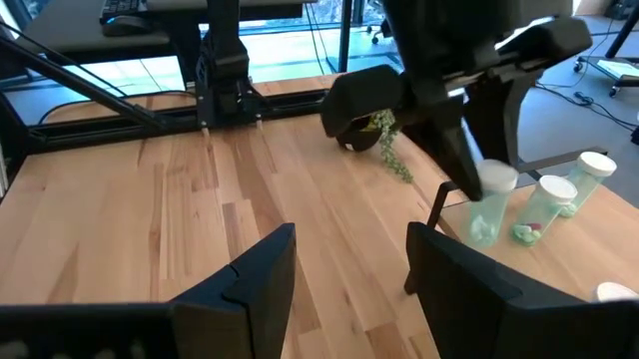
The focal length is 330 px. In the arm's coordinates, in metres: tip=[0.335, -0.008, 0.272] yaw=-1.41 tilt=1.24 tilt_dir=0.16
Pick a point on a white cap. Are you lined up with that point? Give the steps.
White cap: at (497, 177)
Going straight down, the gripper lands: below the picture
Gap right in the picture ≈ 0.105 m
Gap up in the picture ≈ 0.097 m
Picture right, in the arm's axes = (cos(yaw), sin(yaw)) = (cos(-1.41), sin(-1.41)) = (0.160, -0.987)
Picture up, in the arm's axes = (-sin(yaw), cos(yaw)) = (0.987, 0.160)
Move = gap right * picture right + gap up * picture up = 0.105 * (0.160, -0.987) + 0.097 * (0.987, 0.160) = (0.113, -0.088) m
Goal = tip + move = (0.335, -0.008) + (0.113, -0.088) = (0.448, -0.096) m
Length of the move = sqrt(0.113^2 + (-0.088)^2) = 0.143 m
Lined up (within 0.02 m)? 0.143 >= 0.02, so no
